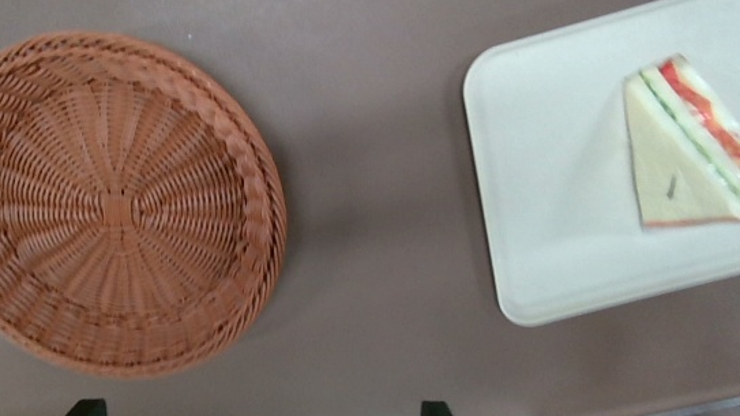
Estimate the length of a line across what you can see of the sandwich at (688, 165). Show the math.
Actual size ≈ 14.1 cm
Opposite edges: (674, 58), (696, 224)
Apparent size = √((696 − 674)² + (224 − 58)²) = 167 px
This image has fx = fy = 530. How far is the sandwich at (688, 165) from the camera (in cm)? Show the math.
Distance from the camera = focal length × actual size / apparent size = 530 × 14.1 / 167 = 44.7 cm
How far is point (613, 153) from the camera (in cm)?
47.0
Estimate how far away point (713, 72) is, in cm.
44.9
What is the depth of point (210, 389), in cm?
54.8
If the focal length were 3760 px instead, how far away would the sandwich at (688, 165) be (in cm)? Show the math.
Distance from the camera = focal length × actual size / apparent size = 3760 × 14.1 / 167 = 317.5 cm
